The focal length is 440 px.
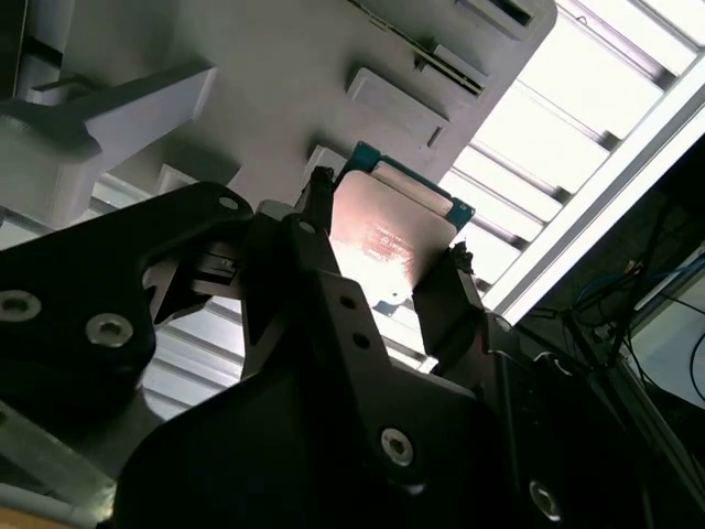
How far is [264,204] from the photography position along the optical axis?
0.400 ft

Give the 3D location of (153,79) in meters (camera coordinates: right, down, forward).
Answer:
(-0.085, -0.079, 0.187)

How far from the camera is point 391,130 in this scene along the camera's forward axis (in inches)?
9.78

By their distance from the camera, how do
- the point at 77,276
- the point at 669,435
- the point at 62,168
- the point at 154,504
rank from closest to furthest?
the point at 154,504, the point at 77,276, the point at 62,168, the point at 669,435

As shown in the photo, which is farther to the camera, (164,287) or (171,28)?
(171,28)

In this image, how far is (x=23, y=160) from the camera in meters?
0.120

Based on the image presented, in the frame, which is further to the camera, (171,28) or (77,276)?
(171,28)

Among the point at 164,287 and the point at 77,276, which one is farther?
the point at 164,287

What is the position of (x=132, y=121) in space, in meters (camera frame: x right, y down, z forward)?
(-0.084, -0.055, 0.168)

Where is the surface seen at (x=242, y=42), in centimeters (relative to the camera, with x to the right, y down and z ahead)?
(-5.7, -11.6, 22.9)

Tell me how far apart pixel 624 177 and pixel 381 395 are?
0.265m

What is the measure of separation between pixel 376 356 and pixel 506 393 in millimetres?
29

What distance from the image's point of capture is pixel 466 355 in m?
0.114

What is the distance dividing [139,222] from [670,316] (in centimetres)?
141.6

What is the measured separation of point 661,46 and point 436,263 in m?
0.193

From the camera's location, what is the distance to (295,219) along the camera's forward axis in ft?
0.363

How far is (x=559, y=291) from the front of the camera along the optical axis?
1295 mm

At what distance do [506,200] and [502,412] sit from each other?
21.9cm

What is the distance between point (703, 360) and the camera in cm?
124.9

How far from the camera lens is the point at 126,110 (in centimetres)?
15.8

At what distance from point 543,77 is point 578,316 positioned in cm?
117.0

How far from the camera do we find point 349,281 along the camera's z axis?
0.093 metres

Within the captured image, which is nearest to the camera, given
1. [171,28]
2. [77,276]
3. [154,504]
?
[154,504]
